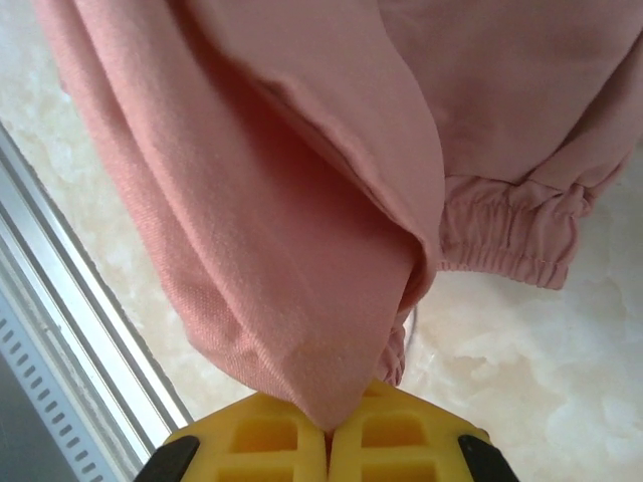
- distance camera pixel column 87, row 214
Report lengths in inches. Return JSON.
- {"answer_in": 10.3}
- Please estimate how far pixel column 582, row 207 lies from pixel column 339, row 359. Report lengths in inches. Return JSON.
- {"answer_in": 5.0}
- Tell me whether pixel column 99, row 250 is closer to the camera than pixel column 339, row 359. Return JSON.
- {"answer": false}
- Determine whether pixel column 241, row 398 is positioned at a distance of less than 5.4 in from the camera. Return JSON.
- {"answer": false}
- how far is it pixel column 241, row 398 to pixel column 358, row 416
Report lengths in inches. Return JSON.
- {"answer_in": 7.4}
- does the camera sit more than 7 in from pixel column 182, row 338
Return JSON.
- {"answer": true}
- Tell which is farther away: pixel column 358, row 416 or pixel column 582, row 207. Return JSON.
- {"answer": "pixel column 582, row 207"}
